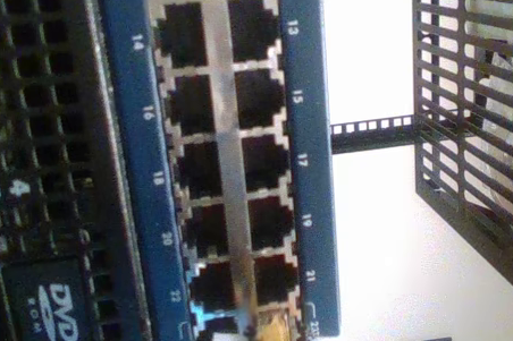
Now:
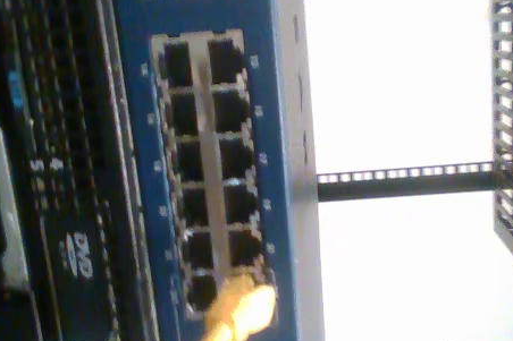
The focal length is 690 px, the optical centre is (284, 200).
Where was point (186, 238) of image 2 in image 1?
[198, 272]
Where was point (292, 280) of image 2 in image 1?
[337, 312]
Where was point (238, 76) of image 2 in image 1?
[270, 50]
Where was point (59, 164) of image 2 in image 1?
[24, 188]
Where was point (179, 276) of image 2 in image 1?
[190, 323]
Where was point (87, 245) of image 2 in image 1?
[70, 299]
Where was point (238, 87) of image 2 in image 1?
[270, 65]
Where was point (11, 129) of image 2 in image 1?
out of view
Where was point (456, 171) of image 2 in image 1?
[355, 130]
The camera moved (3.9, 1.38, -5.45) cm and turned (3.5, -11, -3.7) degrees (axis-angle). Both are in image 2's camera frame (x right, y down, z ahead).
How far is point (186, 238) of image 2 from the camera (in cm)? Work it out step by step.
In image 1: (198, 272)
Lens distortion: small
Corrected for the turn = (198, 272) rotated by (-3.5, 11, 3.7) degrees = (325, 313)
Disparity in x = 325 − 186 = 139 px
Pixels from centre = 325 − 284 = 41 px
Depth = (focal length × move right − pixels from centre × move ahead) ÷ disparity = (690 × 3.9 − 41 × (-5.45)) ÷ 139 = (2691 − (-223.45)) ÷ 139 = 2914.45 ÷ 139 = 21.0 cm
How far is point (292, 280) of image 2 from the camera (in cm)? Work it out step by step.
In image 1: (337, 312)
Lens distortion: small
Corrected for the turn = (337, 312) rotated by (-3.5, 11, 3.7) degrees = (466, 368)
Disparity in x = 466 − 292 = 174 px
Pixels from centre = 466 − 284 = 182 px
Depth = (focal length × move right − pixels from centre × move ahead) ÷ disparity = (690 × 3.9 − 182 × (-5.45)) ÷ 174 = (2691 − (-991.9)) ÷ 174 = 3682.9 ÷ 174 = 21.2 cm
